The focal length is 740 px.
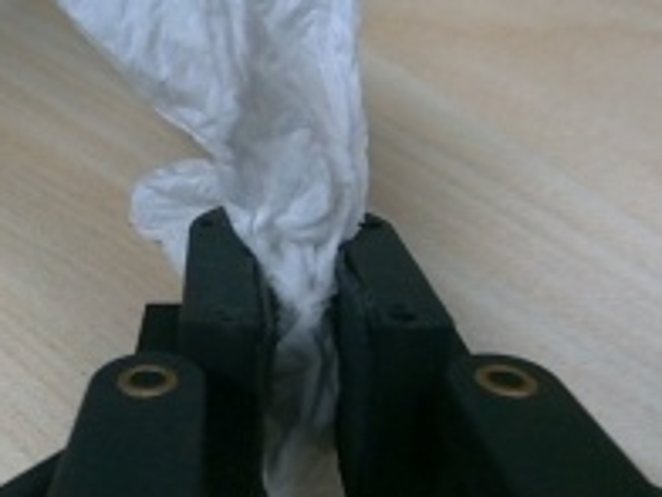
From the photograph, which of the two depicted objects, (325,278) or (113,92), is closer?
(325,278)

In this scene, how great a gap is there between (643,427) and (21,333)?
9.3 cm

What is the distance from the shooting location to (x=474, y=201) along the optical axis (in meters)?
0.125

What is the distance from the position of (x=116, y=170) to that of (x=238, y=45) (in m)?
0.056

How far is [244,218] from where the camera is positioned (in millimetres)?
86

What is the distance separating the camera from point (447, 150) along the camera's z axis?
129mm

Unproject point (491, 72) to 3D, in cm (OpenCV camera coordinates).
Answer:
(2.8, -3.1, 13.5)

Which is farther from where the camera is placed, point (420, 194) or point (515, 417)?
point (420, 194)

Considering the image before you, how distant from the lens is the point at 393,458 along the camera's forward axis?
77mm

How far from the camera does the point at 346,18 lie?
8.6cm

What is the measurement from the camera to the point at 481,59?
13.6cm

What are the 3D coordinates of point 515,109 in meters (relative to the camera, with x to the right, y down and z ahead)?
(0.031, -0.024, 0.132)

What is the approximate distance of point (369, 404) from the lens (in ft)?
0.246

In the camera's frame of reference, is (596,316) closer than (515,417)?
No

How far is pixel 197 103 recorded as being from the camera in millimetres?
77

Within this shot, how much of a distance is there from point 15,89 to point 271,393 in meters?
0.085

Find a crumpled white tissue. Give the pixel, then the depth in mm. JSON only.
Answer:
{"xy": [261, 65], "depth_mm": 82}
